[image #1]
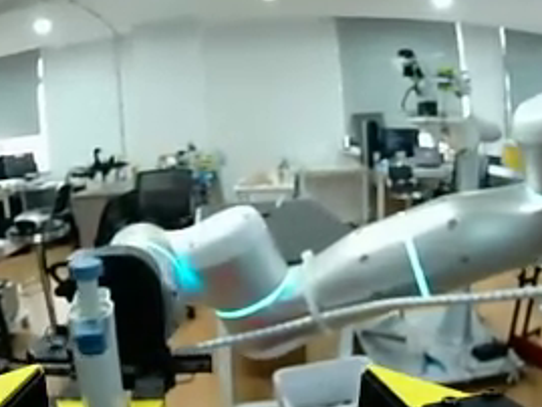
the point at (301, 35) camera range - 4.84 metres
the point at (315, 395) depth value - 1.64 metres
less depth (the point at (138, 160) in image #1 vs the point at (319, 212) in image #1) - the point at (319, 212) in image #1
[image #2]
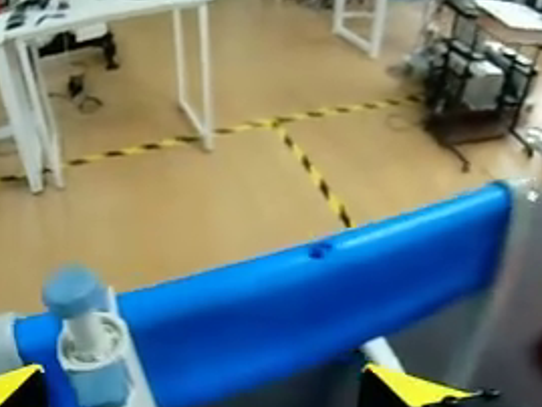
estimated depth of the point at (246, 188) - 1.80 metres
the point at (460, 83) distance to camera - 1.92 metres
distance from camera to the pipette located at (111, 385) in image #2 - 0.12 metres
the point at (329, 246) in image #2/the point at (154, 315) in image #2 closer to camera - the point at (154, 315) in image #2
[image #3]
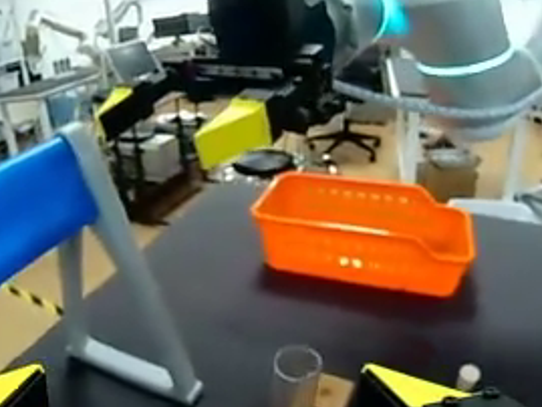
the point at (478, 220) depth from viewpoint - 0.69 metres
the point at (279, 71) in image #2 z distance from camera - 2.67 metres
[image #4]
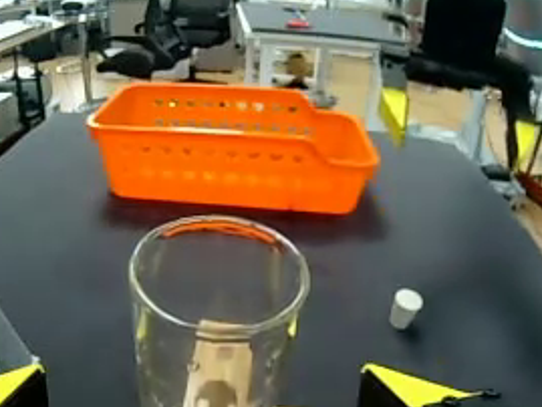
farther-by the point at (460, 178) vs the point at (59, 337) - 0.30 metres
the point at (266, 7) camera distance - 2.34 metres
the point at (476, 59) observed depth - 0.32 metres
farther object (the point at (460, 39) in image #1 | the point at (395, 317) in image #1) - the point at (460, 39) in image #1
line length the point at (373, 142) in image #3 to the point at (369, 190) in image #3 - 2.67 metres
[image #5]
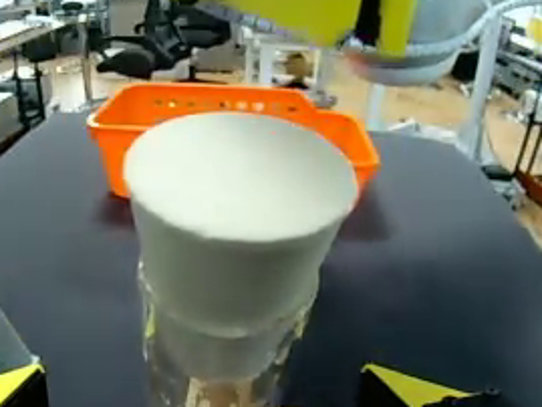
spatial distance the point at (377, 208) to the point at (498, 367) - 0.23 metres
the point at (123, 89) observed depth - 0.48 metres
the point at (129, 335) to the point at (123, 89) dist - 0.32 metres
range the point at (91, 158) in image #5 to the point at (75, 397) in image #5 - 0.36 metres
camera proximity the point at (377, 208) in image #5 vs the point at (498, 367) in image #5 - the point at (498, 367) in image #5
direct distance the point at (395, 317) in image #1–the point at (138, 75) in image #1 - 3.88 metres
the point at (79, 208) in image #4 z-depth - 0.42 metres
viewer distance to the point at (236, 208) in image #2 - 1.71 metres
